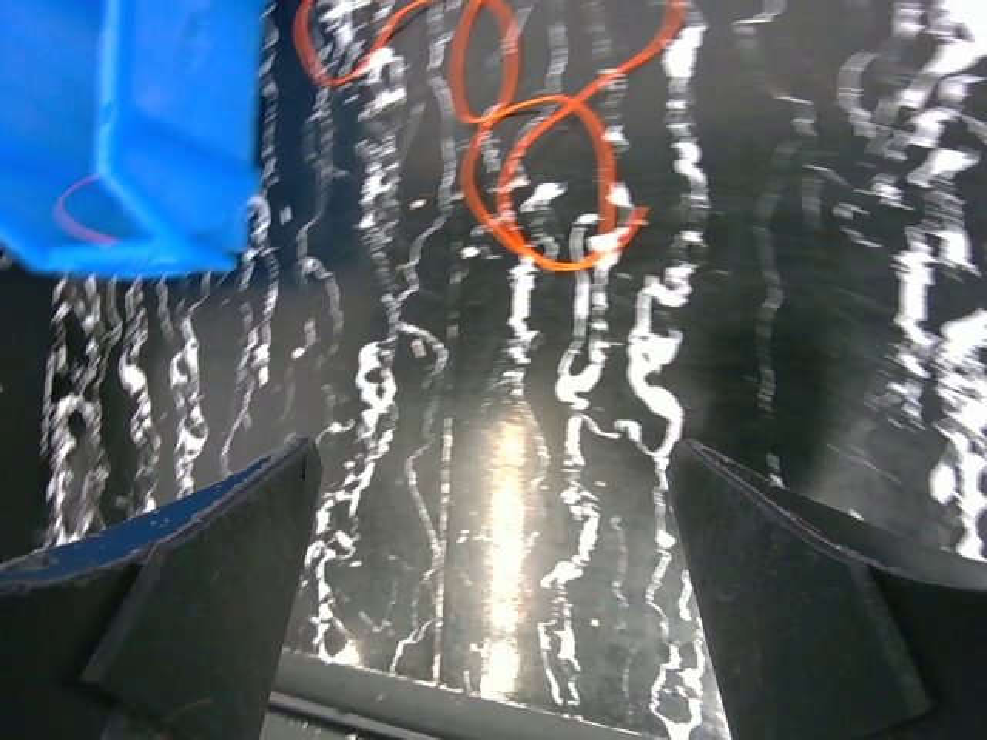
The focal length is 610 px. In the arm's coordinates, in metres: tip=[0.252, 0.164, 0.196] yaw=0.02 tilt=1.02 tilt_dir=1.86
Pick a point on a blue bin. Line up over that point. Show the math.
Blue bin: pixel (131, 176)
Going straight down, the gripper lands at: (635, 441)
Gap right in the image ≈ -0.245 m
Gap up in the image ≈ 0.145 m
Image right, in the arm's axes = (cos(yaw), sin(yaw)) = (cos(0.02), sin(0.02)) = (1.000, 0.020)
Image up, in the arm's axes = (-sin(yaw), cos(yaw)) = (-0.020, 1.000)
Move = gap right * image right + gap up * image up = -0.245 * (1.000, 0.020) + 0.145 * (-0.020, 1.000) = (-0.248, 0.140) m
New position = tip + move = (0.252, 0.164) + (-0.248, 0.140) = (0.004, 0.304) m
Length of the move = sqrt((-0.248)^2 + 0.140^2) = 0.285 m
Lined up to begin with (within 0.02 m)? 0.285 >= 0.02, so no
